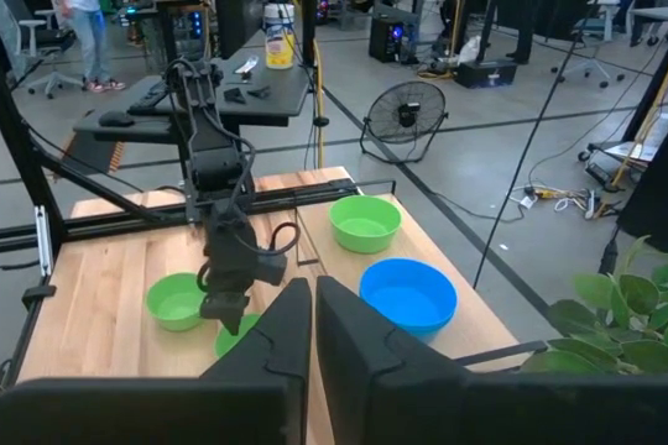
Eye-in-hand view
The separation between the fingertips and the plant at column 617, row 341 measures 27 centimetres.
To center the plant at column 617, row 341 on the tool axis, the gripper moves 21 centimetres to the right and 11 centimetres down.
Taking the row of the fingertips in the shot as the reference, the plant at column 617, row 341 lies below it.
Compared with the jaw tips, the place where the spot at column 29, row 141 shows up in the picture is higher.
